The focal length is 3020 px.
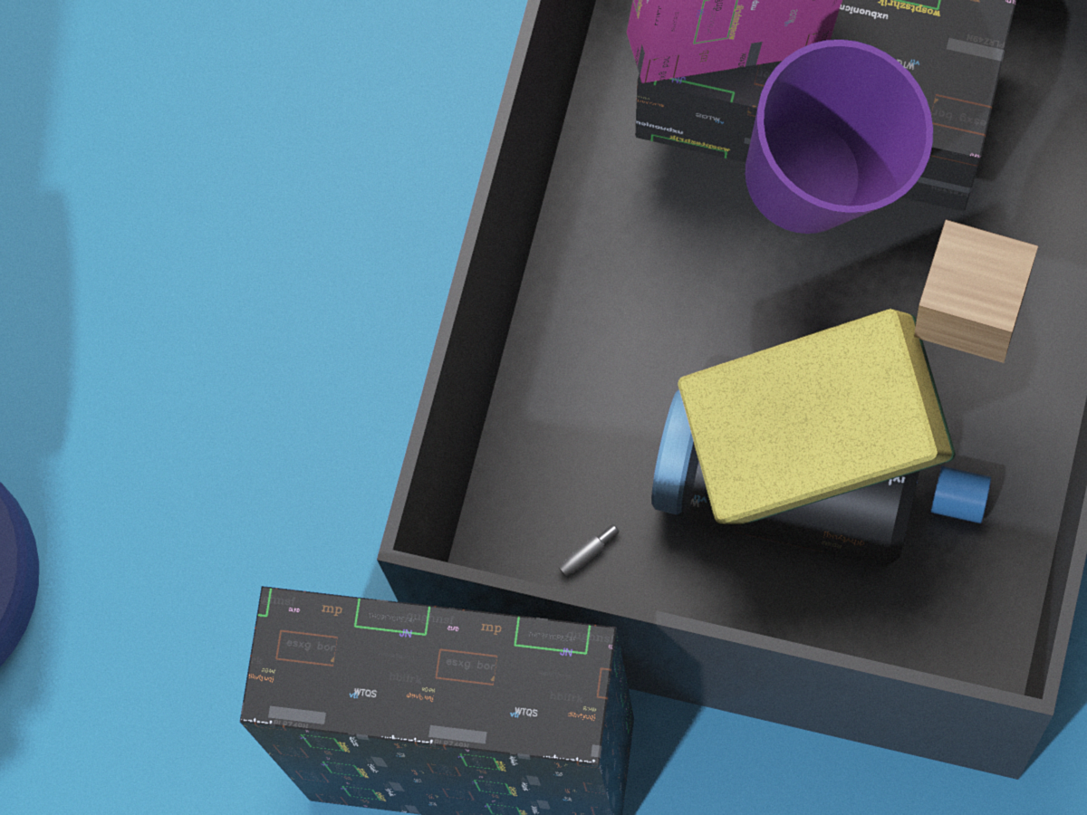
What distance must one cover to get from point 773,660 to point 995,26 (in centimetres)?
34.3

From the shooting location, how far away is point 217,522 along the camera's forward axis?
4.956ft

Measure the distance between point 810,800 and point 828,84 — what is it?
1.126 ft

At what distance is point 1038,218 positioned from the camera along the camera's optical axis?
1525mm

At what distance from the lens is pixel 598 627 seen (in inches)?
49.74

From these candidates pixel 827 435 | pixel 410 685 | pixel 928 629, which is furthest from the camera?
pixel 928 629

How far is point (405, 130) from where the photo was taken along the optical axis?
1.563 m

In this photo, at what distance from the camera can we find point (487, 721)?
4.118 ft

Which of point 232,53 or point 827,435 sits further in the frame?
point 232,53

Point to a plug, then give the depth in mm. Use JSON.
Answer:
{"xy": [587, 551], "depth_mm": 1483}

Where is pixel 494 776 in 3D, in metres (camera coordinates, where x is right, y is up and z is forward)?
(-0.022, -0.161, 1.314)

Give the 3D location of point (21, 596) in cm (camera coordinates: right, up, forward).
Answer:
(-25.5, -9.2, 147.4)

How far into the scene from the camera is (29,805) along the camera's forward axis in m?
1.477

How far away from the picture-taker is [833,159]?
4.686 feet

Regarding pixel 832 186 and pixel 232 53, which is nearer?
pixel 832 186

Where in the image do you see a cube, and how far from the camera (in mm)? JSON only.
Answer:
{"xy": [975, 291], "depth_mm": 1349}

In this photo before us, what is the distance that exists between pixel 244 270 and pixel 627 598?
0.263m

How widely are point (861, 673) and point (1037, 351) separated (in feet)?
0.893

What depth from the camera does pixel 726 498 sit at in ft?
4.586
